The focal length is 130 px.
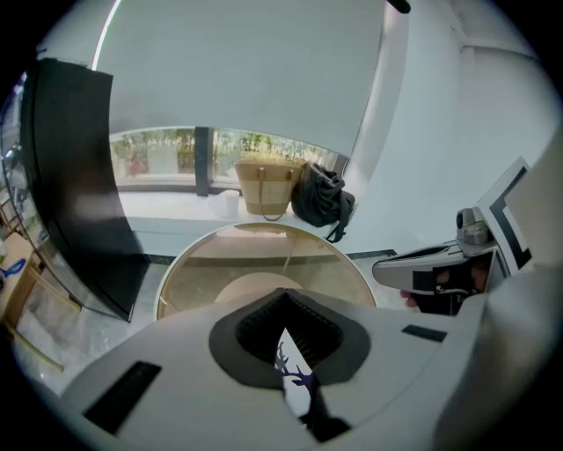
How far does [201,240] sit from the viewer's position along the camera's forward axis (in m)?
0.387

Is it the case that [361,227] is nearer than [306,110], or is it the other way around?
[306,110]

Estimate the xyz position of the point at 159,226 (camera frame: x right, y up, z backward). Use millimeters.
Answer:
(-616, -12, -523)

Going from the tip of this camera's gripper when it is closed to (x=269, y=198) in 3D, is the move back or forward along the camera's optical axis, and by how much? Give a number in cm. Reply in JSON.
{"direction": "forward", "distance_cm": 55.2}

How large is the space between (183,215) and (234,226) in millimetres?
316

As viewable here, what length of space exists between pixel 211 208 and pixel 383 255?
1670 mm

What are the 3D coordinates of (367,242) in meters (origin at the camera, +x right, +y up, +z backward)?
(0.719, -0.155, -1.017)

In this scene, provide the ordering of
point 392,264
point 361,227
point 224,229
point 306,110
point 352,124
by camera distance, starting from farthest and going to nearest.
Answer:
point 361,227, point 352,124, point 306,110, point 224,229, point 392,264

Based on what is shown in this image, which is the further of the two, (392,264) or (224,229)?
(224,229)

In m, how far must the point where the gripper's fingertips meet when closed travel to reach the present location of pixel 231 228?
0.413

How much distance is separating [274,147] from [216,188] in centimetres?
49.3

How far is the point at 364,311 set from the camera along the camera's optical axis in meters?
0.062

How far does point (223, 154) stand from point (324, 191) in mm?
706

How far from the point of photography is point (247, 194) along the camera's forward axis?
2.103 ft

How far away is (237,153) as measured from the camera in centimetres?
83.0

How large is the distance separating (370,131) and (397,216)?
0.718m

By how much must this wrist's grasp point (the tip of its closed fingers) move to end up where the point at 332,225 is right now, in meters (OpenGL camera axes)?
(0.301, 0.045, -0.680)

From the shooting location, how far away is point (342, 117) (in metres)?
0.605

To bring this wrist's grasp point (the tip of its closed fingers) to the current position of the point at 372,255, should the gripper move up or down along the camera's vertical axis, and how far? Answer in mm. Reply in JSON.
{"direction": "down", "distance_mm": 253}

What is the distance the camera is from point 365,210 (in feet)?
2.578

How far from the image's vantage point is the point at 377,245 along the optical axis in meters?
1.102

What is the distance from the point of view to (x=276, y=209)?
709 millimetres

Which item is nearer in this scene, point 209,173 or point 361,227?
point 209,173

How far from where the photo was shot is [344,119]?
2.008 feet

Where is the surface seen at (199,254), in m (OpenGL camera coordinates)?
(-0.263, -0.093, -0.372)

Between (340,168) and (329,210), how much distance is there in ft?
1.391

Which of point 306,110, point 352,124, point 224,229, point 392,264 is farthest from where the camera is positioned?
point 352,124
